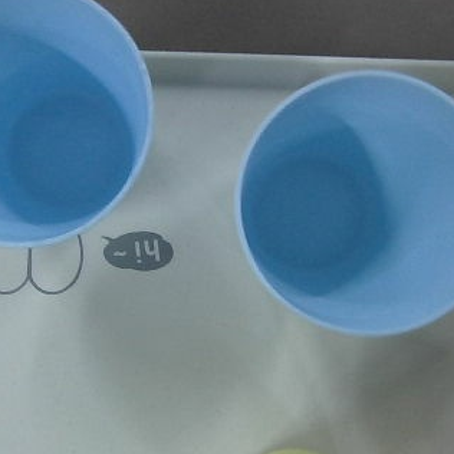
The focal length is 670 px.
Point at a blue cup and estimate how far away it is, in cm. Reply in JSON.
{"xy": [368, 193], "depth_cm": 26.7}
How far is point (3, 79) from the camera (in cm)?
24.5
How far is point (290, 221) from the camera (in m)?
0.272
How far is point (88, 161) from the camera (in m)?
0.271
